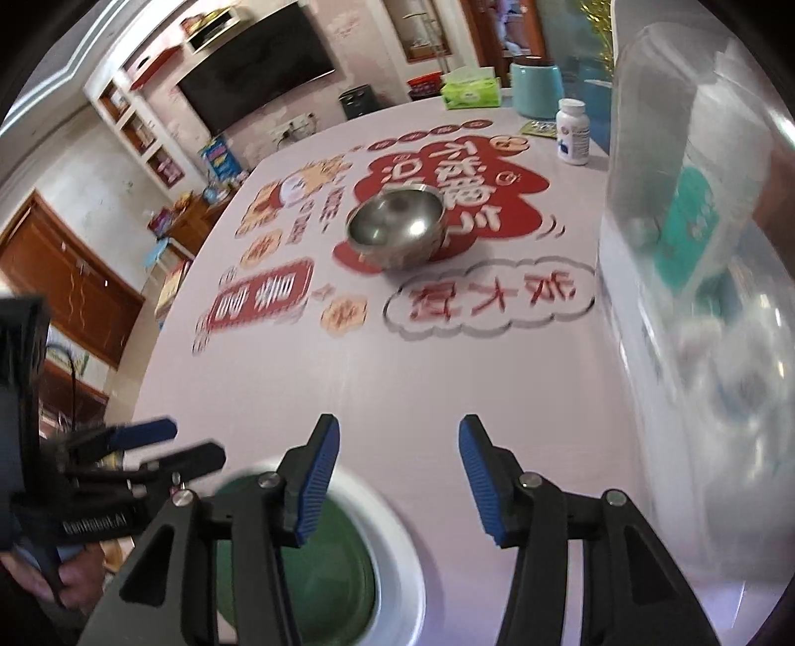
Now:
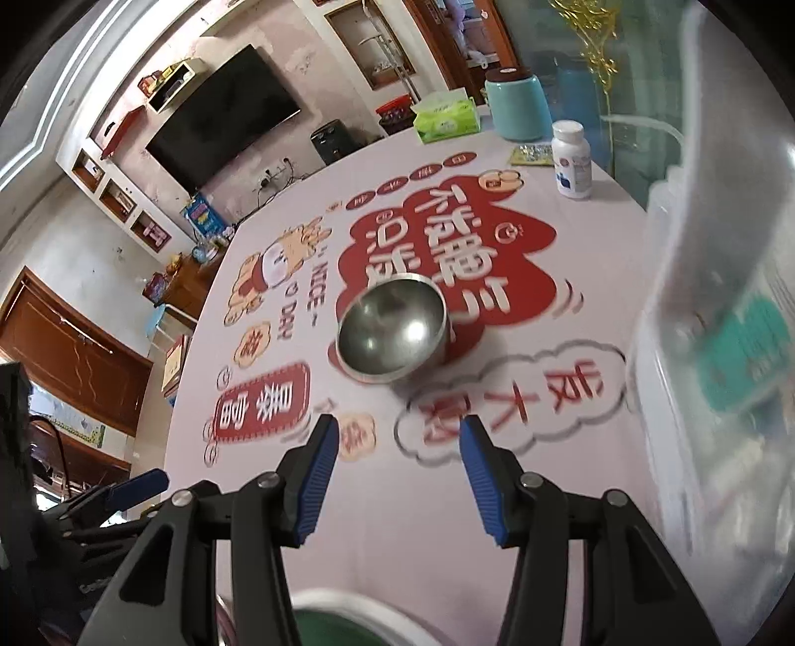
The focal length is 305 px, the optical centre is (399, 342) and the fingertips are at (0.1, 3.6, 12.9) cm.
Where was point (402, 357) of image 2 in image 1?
[402, 242]
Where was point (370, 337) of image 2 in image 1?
[377, 229]
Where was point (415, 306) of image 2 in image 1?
[420, 209]
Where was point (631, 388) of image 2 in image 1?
[599, 293]
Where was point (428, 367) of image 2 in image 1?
[422, 257]
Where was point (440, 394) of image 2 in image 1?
[429, 283]
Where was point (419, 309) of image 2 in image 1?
[424, 212]
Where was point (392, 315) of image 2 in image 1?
[399, 214]
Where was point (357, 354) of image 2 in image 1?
[362, 239]
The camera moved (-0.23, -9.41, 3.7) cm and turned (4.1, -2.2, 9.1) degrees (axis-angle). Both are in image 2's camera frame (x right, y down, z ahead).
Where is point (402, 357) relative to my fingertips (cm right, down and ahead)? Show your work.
Match in image 1: (402, 242)
Lens distortion: small
Without the rotation = (402, 242) rotated by (-4.1, 2.2, -9.1) degrees = (400, 265)
Disparity in y = 265 − 357 = -92 px
Pixels from centre = 265 − 342 = -77 px
Depth = (focal length × move down − pixels from centre × move ahead) / disparity = (305 × (-9.41) − (-77) × 3.7) / (-92) = (-2870.05 − (-284.9)) / (-92) = -2585.15 / (-92) = 28.1 cm
Right of the camera = (x − centre x) × depth / focal length = (402 − 399) × 28.1 / 305 = 0.3 cm
Down from the camera = (y − centre y) × depth / focal length = (357 − 342) × 28.1 / 305 = 1.4 cm
From the fingertips = (right, down, depth) − fingertips = (0.3, 1.4, 28.1) − (0.1, 3.6, 12.9) = (0.2, -2.2, 15.2) cm
Would the fingertips close on that exact spot? no
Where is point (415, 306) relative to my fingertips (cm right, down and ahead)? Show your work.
Match in image 1: (420, 209)
Lens distortion: too large to triangulate
Depth by eye ≈ 29.2 cm
Right of the camera = (x − centre x) × depth / focal length = (415 − 399) × 29.2 / 305 = 1.5 cm
Down from the camera = (y − centre y) × depth / focal length = (306 − 342) × 29.2 / 305 = -3.4 cm
From the fingertips = (right, down, depth) − fingertips = (1.5, -3.4, 29.2) − (0.1, 3.6, 12.9) = (1.4, -7.0, 16.3) cm
Would the fingertips close on that exact spot? no
